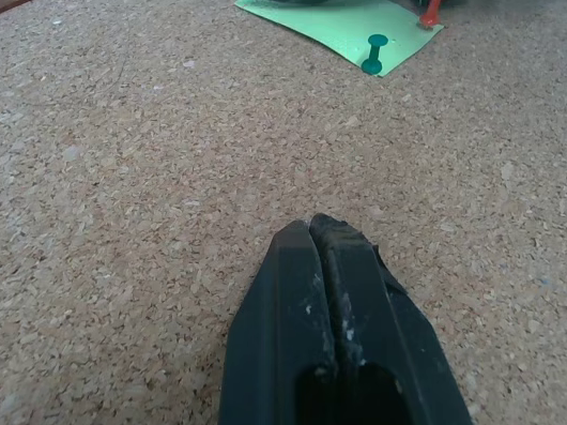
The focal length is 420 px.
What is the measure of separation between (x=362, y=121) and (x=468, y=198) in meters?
0.041

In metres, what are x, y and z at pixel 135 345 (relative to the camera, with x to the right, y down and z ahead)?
(-0.031, 0.028, 0.089)

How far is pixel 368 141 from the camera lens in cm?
13.1

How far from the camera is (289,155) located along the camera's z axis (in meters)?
0.125

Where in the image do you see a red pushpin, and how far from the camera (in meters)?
(430, 5), 0.170 meters

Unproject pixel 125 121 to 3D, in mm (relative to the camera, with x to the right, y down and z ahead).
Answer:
(-48, -28, 128)

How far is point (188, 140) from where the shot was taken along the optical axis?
0.125 m

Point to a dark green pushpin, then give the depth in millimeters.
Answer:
(374, 54), 151 millimeters

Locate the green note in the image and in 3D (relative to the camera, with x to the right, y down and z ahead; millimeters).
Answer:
(348, 30), at (26, -74, 168)

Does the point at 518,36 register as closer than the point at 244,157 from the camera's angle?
No

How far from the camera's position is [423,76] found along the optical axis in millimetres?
156

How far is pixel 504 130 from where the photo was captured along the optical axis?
141 mm

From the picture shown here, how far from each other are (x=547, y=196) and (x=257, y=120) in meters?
0.090

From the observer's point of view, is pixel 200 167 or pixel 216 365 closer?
pixel 216 365

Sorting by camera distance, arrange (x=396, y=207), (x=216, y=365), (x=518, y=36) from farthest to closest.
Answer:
(x=518, y=36) → (x=396, y=207) → (x=216, y=365)

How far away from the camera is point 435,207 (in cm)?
11.8

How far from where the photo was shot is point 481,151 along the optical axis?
13.3cm

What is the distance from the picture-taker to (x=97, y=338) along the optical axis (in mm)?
89

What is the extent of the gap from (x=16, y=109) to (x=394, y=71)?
0.129 metres

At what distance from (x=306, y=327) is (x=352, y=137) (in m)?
0.082
